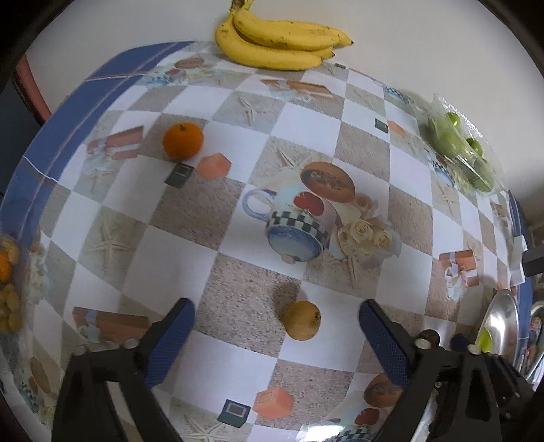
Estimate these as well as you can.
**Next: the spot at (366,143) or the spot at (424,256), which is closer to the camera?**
spot at (424,256)

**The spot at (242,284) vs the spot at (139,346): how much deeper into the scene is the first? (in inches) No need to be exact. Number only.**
3

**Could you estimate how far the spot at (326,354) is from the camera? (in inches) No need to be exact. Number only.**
6

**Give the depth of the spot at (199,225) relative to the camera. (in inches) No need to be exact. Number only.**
6

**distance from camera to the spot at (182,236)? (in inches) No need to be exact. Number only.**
6

